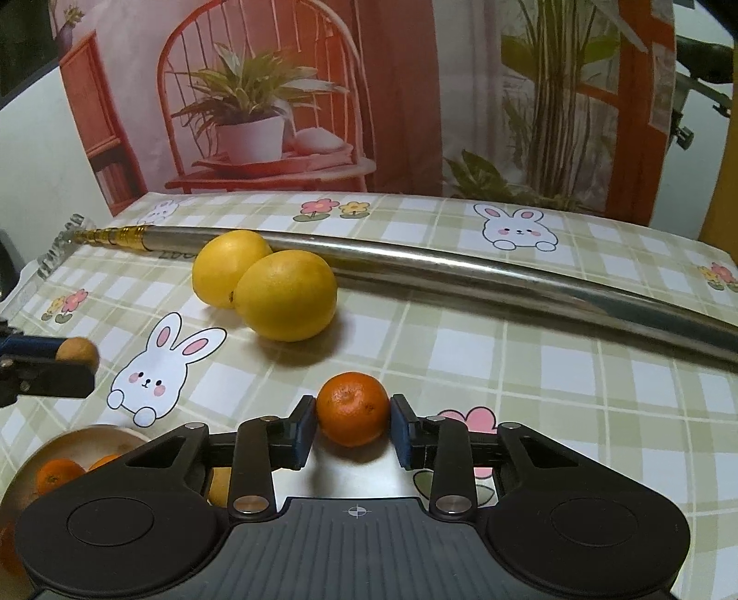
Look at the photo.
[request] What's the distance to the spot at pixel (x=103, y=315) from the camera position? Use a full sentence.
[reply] Measured from the camera, the spot at pixel (x=103, y=315) is 27.1 centimeters away.
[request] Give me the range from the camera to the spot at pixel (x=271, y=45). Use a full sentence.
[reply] Relative to the camera, the spot at pixel (x=271, y=45) sits at a depth of 40.1 centimeters.
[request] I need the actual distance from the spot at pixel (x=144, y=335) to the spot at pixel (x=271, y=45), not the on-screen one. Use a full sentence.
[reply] The distance separating the spot at pixel (x=144, y=335) and the spot at pixel (x=271, y=45) is roughly 47.4 centimeters.
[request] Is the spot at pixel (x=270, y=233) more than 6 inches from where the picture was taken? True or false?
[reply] True
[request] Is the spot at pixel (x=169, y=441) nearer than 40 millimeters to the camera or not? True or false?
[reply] False
